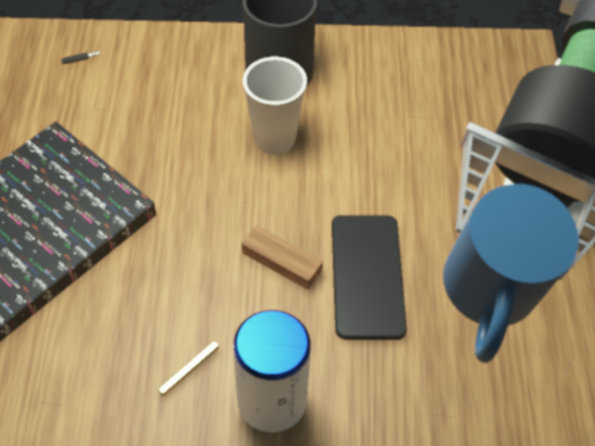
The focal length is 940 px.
For this image, determine the depth of the mug at x=508, y=260. -> About 22 in.
Which one's further back, the can at x=271, y=370 or the phone at x=367, y=279? -> The phone.
How far do you reckon the block at x=282, y=256 is from the can at x=271, y=370? -> About 8 in.
Range to the block at x=282, y=256? -> About 38 in.
Measure the straight-line distance from the phone at x=367, y=279 to the spot at pixel x=488, y=163. -> About 14 in.
